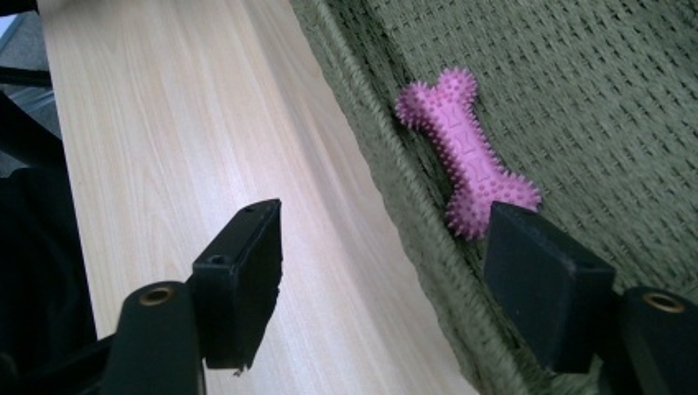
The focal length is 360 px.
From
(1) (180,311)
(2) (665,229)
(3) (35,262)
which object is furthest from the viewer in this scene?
(3) (35,262)

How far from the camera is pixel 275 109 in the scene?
0.984 feet

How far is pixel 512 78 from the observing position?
270 millimetres

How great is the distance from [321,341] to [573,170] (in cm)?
20.9

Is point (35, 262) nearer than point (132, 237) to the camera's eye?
No

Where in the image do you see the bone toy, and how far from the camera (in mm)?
(465,157), 229 mm

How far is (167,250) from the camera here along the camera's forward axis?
0.918 feet

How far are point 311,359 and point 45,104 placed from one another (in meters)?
1.441

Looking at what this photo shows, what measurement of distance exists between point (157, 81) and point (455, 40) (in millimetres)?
266

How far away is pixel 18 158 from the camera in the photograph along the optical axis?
20.38 inches

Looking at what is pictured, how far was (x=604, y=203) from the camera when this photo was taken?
0.236m

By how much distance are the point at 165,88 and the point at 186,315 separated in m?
0.320

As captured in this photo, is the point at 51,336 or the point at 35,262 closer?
the point at 51,336

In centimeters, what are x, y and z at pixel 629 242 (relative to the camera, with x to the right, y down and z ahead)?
(18.0, 2.9, 22.8)

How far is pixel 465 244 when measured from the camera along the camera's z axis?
241 millimetres

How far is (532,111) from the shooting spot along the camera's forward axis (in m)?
0.261

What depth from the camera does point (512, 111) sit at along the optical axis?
0.263 metres

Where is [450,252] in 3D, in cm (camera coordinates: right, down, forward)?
(3.8, 2.1, 13.3)
